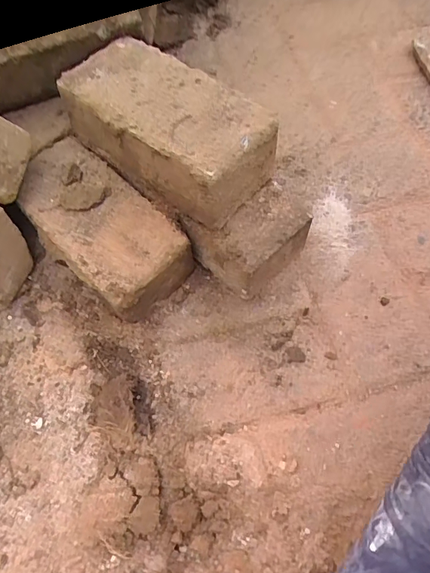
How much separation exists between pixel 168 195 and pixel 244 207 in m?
0.080

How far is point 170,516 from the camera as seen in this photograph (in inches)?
16.77

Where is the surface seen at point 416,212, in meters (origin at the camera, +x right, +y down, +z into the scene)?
(0.253, -0.093, 0.569)

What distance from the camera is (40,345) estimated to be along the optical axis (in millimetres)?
509

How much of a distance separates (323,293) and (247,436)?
0.183 meters

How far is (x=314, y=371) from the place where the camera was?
0.491m

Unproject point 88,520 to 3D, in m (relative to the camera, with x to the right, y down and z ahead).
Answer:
(-0.116, 0.215, 0.416)

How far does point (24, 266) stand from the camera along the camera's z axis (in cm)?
52.4

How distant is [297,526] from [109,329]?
0.274 metres

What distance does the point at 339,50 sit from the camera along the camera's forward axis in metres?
0.658

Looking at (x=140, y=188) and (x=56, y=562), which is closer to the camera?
(x=56, y=562)

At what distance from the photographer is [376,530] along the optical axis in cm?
29.0

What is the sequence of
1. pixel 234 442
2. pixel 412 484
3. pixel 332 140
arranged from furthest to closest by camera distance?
1. pixel 332 140
2. pixel 234 442
3. pixel 412 484

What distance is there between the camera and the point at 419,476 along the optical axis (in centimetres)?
28.9

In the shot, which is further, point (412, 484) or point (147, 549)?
point (147, 549)

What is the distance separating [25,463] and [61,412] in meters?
0.058

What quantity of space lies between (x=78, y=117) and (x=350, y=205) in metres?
0.339

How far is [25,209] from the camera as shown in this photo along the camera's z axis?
1.630 ft

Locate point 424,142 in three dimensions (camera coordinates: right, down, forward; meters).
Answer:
(0.285, -0.196, 0.617)

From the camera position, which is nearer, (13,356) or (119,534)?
(119,534)

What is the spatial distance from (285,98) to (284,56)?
78mm

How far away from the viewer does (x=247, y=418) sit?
471 mm

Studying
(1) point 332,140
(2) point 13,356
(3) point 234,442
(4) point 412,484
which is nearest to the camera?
(4) point 412,484
